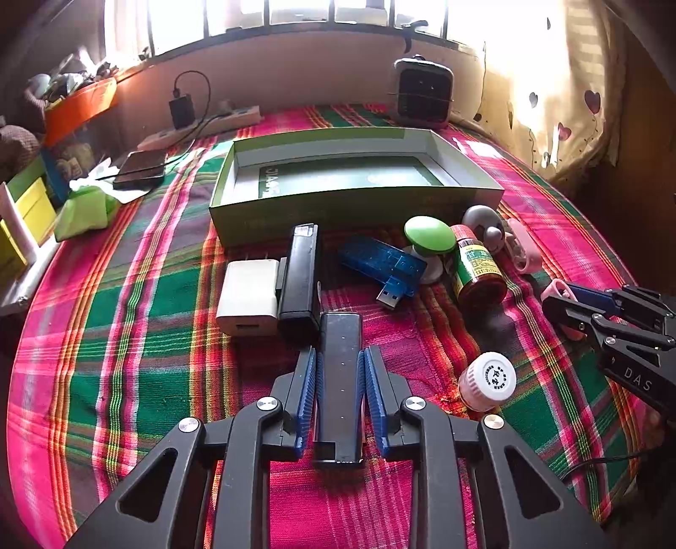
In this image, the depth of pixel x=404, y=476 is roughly 9.2 centimeters.
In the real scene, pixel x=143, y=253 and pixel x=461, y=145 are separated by 46.8 centimeters, point to point.
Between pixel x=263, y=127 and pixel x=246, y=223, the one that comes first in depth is pixel x=246, y=223.
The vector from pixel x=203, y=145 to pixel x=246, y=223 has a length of 29.8 centimeters.
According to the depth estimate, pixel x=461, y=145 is 35.7 centimeters from the camera.
